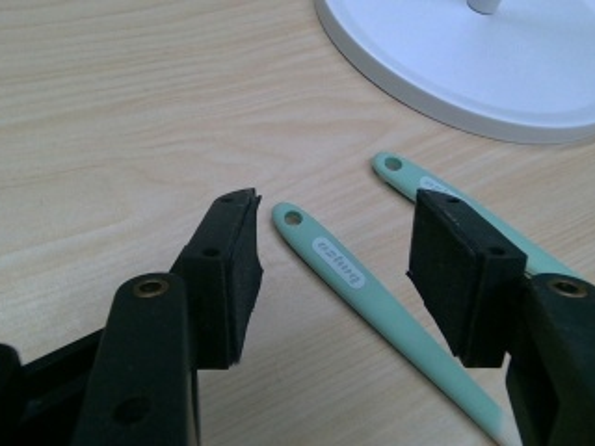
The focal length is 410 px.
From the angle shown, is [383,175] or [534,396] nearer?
[534,396]

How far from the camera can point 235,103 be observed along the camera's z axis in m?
0.19

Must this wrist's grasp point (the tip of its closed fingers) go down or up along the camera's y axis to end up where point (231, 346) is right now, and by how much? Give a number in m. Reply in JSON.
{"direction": "down", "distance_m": 0.030}

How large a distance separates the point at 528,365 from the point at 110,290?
4.95 inches

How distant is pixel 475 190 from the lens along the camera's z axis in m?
0.18

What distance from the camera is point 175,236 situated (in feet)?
0.50

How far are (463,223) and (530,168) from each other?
0.457ft

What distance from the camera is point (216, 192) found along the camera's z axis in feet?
0.54

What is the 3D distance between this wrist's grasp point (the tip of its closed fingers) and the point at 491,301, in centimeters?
4.6

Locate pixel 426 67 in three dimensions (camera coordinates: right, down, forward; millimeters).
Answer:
(68, -81, 209)

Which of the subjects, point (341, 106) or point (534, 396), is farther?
point (341, 106)

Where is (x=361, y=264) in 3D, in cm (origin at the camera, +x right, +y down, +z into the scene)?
(2.4, 1.6, 15.0)

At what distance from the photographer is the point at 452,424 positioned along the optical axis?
13.2cm

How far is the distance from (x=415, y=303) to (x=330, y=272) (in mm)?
36

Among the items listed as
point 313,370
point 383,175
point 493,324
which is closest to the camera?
point 493,324

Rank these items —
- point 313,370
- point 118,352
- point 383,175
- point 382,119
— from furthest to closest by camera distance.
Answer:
1. point 382,119
2. point 383,175
3. point 313,370
4. point 118,352

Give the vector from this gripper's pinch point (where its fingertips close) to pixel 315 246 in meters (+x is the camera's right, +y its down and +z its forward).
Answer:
(-0.002, 0.013, 0.043)

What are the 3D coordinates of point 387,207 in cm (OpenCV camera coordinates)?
(3.9, -0.7, 17.3)

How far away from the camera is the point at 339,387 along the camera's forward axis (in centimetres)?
13.3

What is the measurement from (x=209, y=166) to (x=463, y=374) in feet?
0.41

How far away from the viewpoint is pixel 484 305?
0.259ft

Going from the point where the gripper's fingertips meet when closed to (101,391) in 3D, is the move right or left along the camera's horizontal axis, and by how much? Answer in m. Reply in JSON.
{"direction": "left", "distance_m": 0.034}

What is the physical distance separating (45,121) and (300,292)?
0.420 ft

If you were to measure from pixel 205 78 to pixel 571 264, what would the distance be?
7.42 inches

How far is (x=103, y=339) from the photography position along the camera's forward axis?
0.06 meters

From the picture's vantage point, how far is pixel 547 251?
0.17 m

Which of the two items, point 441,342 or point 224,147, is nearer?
point 441,342
